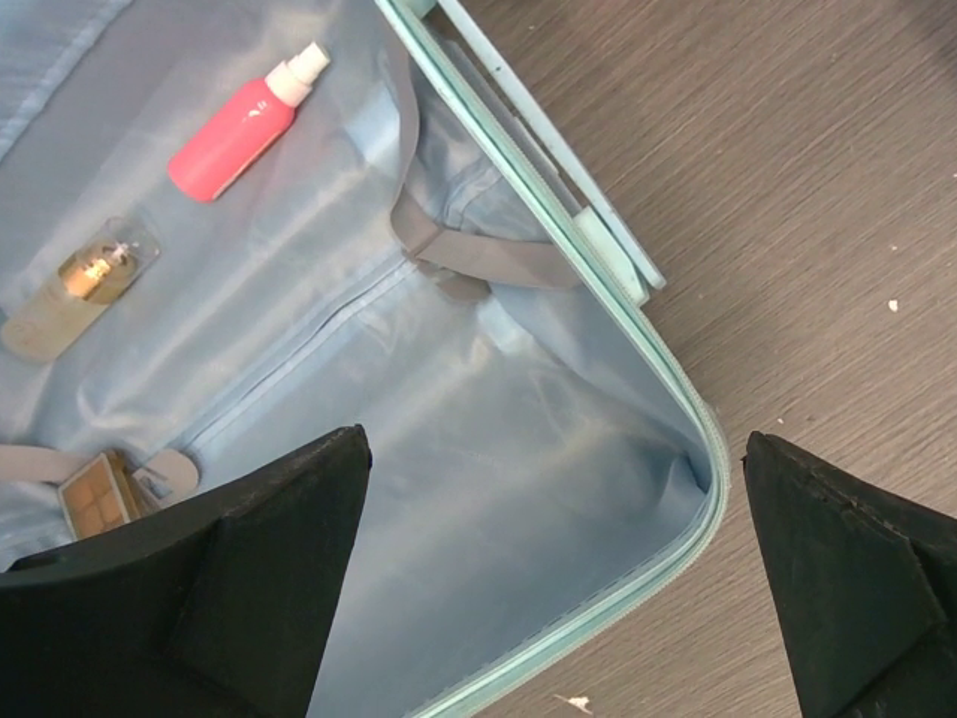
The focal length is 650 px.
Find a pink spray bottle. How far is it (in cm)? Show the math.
Pixel: (234, 138)
Endpoints: (181, 190), (322, 50)
Size in the image = sqrt((322 - 181)^2 + (190 - 50)^2) = 199 px
True size ≈ 12.5 cm
Depth = focal length * true size / size in the image = 650 * 12.5 / 199 = 40.8 cm
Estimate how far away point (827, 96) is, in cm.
33.3
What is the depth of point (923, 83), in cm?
32.1
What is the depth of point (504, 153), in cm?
24.8
